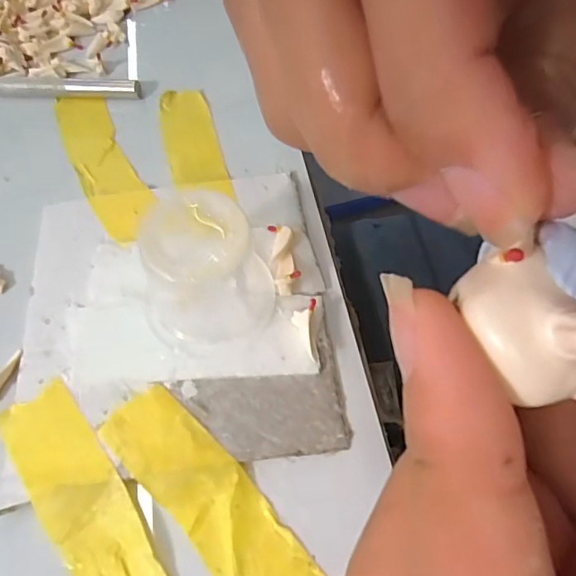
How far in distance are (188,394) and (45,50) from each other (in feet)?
0.555

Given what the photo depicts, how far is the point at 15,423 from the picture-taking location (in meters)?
0.140

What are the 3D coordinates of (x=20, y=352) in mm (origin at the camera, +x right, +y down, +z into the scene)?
(-79, 18, 149)

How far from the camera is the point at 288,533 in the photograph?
133 millimetres

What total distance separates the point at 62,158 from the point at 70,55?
63 millimetres

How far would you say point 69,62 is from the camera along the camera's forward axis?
8.07 inches

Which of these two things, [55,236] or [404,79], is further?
[55,236]

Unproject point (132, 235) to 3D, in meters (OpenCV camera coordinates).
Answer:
(-0.052, -0.019, 0.164)

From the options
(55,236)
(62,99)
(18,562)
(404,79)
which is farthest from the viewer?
(62,99)

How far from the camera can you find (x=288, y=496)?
136 millimetres

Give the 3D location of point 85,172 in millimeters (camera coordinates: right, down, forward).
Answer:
(-76, -45, 179)

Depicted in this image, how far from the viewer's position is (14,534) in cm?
13.0

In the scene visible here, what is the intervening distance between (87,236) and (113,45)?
4.14 inches

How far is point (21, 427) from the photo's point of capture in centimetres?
14.0

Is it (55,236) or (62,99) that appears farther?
(62,99)

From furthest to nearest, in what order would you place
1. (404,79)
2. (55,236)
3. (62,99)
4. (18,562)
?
(62,99) → (55,236) → (18,562) → (404,79)

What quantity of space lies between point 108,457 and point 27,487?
2.1 centimetres

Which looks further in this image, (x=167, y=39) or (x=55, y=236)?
(x=167, y=39)

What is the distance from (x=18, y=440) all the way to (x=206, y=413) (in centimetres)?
5.1

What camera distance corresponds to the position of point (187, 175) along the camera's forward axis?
17.8 centimetres

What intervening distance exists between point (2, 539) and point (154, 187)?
0.110 m

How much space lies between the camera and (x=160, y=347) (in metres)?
0.144

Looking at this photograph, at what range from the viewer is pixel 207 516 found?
13.3cm
